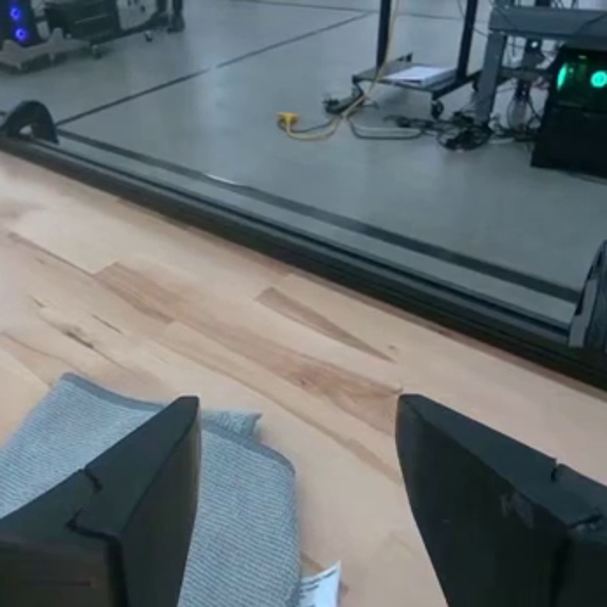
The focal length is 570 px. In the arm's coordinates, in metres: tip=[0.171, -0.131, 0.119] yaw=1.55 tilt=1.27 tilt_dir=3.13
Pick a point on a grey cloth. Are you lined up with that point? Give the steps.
Grey cloth: pixel (245, 557)
Spot straight below the gripper: below the picture
Error right in the picture ≈ -0.013 m
Error up in the picture ≈ 0.046 m
Picture right, in the arm's axes = (cos(yaw), sin(yaw)) = (cos(1.55), sin(1.55)) = (0.021, 1.000)
Picture up, in the arm's axes = (-sin(yaw), cos(yaw)) = (-1.000, 0.021)
Move = error right × picture right + error up × picture up = -0.013 × (0.021, 1.000) + 0.046 × (-1.000, 0.021) = (-0.046, -0.012) m
Goal = tip + move = (0.171, -0.131) + (-0.046, -0.012) = (0.125, -0.143) m
Distance to move = √((-0.046)² + (-0.012)²) = 0.048 m
Lined up (within 0.02 m)? 0.048 ≥ 0.02, so no
